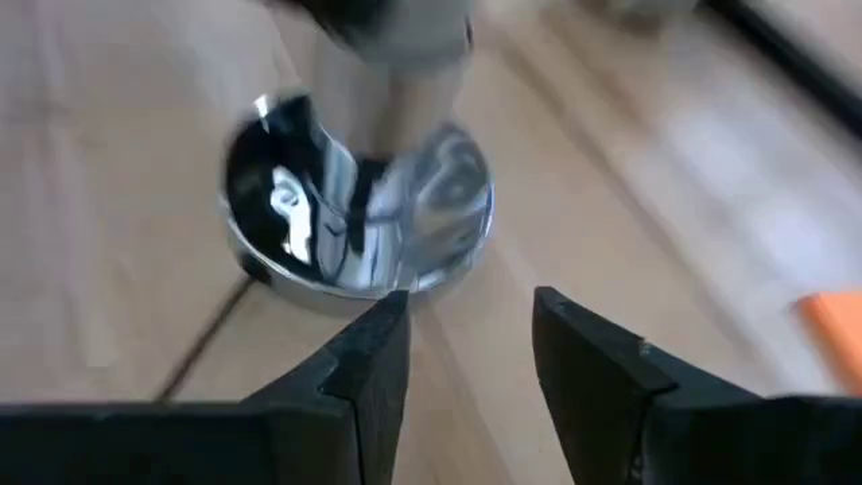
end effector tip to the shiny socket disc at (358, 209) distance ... 2 inches
